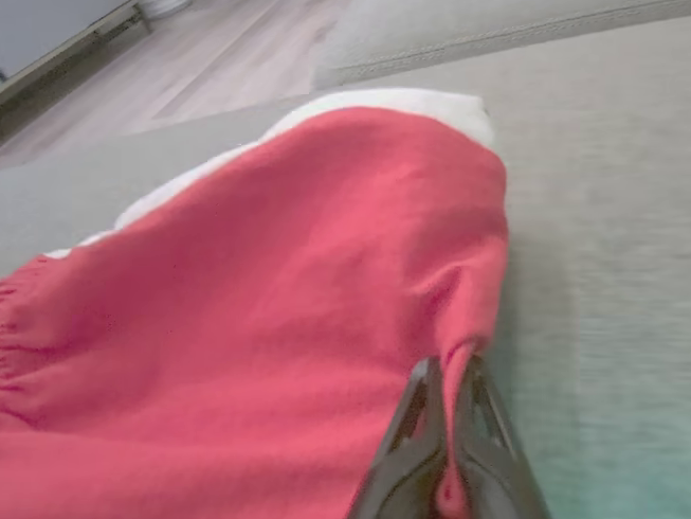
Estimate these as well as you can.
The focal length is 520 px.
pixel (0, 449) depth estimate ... 120 mm
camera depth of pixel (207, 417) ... 123 mm
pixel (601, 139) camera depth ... 182 mm
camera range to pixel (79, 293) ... 140 mm
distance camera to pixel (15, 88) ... 2315 mm
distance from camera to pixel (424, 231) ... 116 mm
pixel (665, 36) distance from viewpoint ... 244 mm
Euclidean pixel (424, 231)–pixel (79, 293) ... 86 mm
